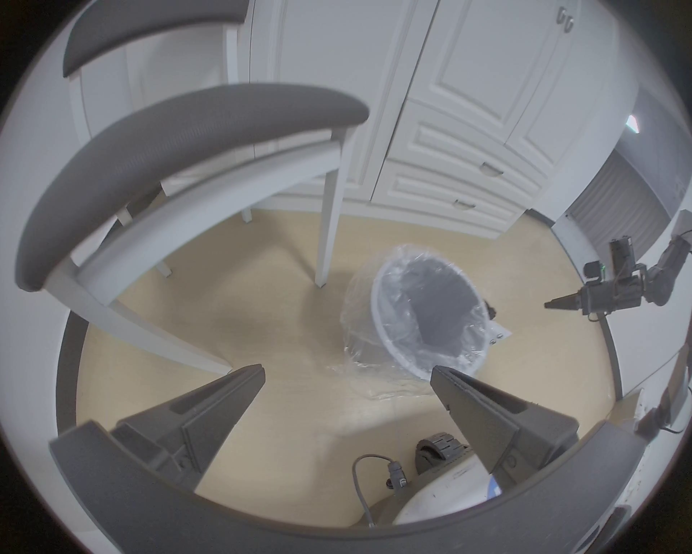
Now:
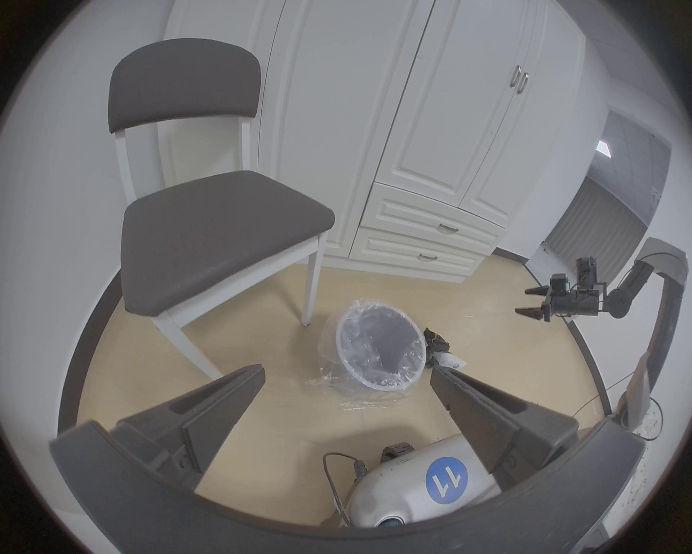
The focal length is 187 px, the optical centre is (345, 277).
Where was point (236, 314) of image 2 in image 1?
[233, 276]
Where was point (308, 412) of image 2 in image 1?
[328, 398]
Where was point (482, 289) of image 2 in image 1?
[515, 248]
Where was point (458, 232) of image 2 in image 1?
[502, 175]
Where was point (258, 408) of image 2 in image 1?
[264, 396]
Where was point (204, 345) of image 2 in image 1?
[195, 318]
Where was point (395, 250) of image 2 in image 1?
[428, 192]
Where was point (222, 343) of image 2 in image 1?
[217, 314]
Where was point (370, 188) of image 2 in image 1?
[401, 107]
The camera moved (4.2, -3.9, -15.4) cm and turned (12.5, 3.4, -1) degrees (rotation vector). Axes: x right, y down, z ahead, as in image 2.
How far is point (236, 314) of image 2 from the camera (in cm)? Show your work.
Same point in image 1: (233, 276)
Lens distortion: too large to triangulate
Depth ≈ 61.6 cm
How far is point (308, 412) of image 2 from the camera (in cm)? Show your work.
Same point in image 1: (328, 398)
Lens distortion: too large to triangulate
Depth ≈ 46.4 cm
